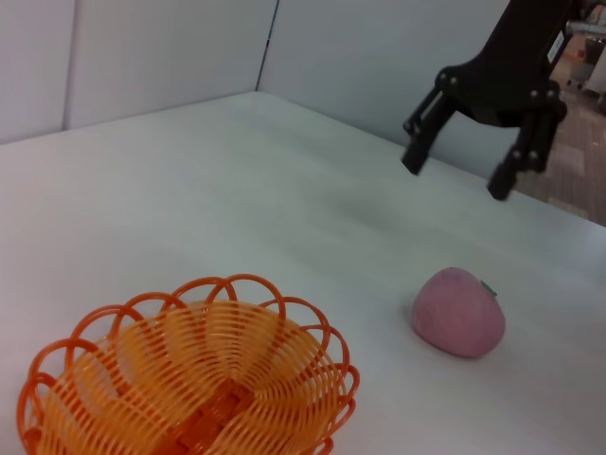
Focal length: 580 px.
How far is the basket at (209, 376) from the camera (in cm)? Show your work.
True size ≈ 15.3 cm
Opposite edges: (31, 364), (350, 364)
Size in the image = 350 - 31 = 319 px
Distance = focal length * true size / size in the image = 580 * 15.3 / 319 = 27.8 cm
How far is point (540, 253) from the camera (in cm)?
60.3
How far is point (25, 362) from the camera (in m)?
0.29
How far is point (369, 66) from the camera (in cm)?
81.5
